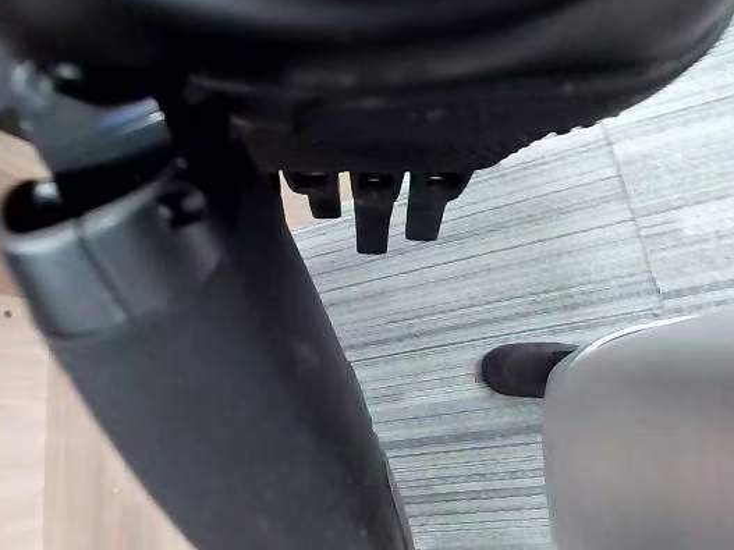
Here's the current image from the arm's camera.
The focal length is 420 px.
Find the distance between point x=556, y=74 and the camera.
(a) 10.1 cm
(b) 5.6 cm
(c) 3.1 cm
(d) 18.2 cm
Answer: b
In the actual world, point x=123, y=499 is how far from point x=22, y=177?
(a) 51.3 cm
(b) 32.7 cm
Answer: a
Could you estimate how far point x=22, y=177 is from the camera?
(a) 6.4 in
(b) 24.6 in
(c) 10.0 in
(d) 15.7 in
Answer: d
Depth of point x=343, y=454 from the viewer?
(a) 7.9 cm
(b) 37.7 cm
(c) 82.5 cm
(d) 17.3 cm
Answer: a
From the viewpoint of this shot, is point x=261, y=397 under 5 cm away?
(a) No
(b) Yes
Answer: a
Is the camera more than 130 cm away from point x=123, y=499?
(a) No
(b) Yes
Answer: a
